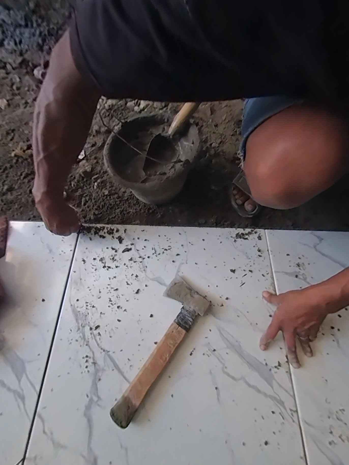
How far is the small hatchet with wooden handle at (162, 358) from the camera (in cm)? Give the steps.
Endpoints: (194, 290), (109, 414)
Real size ≈ 31.5 cm
Apparent size = √((194 - 109)² + (414 - 290)²) = 150 px
Focal length ≈ 180 px
Distance = focal length · real size / apparent size = 180 · 31.5 / 150 = 37.8 cm
